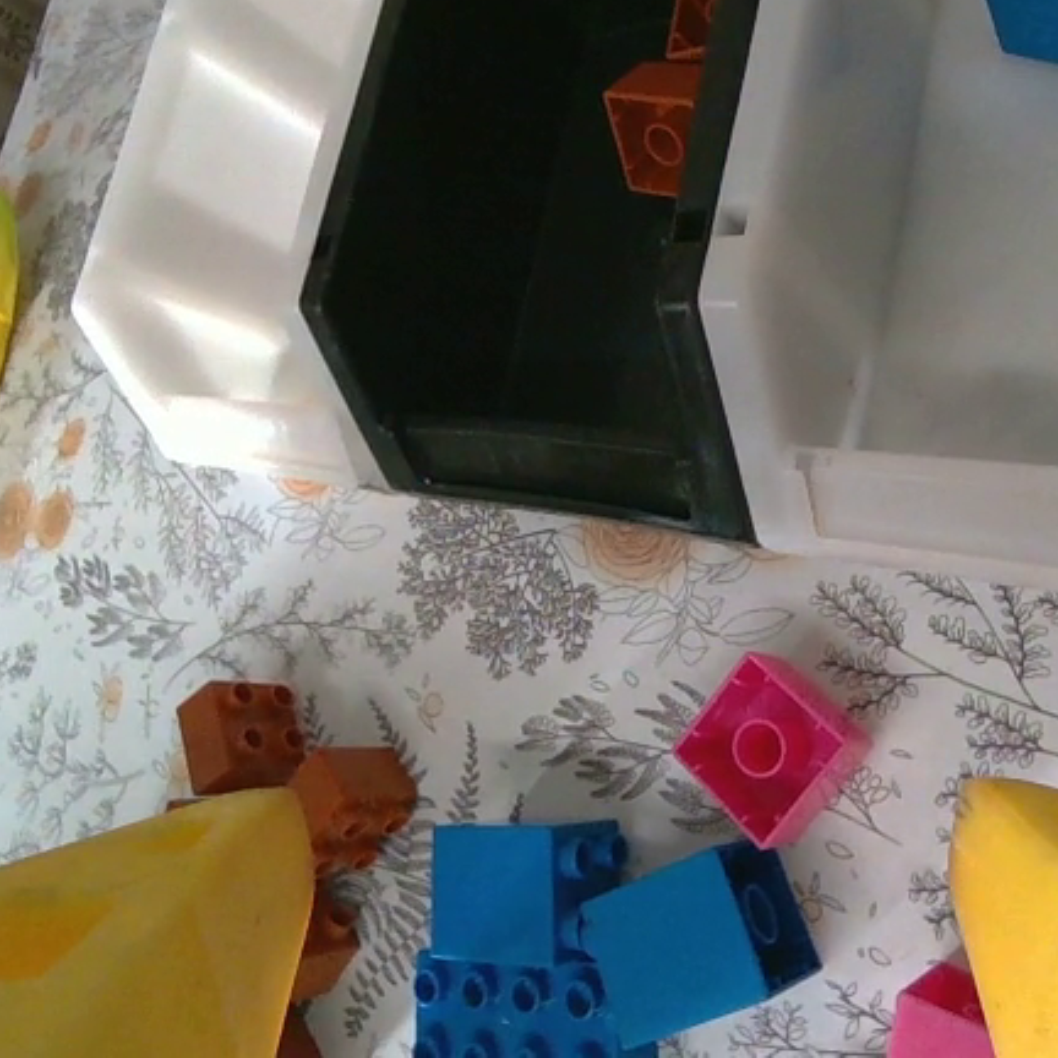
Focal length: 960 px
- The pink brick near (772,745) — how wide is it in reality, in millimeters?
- 34 millimeters
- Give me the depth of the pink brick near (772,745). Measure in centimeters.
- 21.7 centimeters
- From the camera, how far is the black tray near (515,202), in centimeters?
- 30.5 centimeters
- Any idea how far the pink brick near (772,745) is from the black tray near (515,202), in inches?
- 7.3 inches
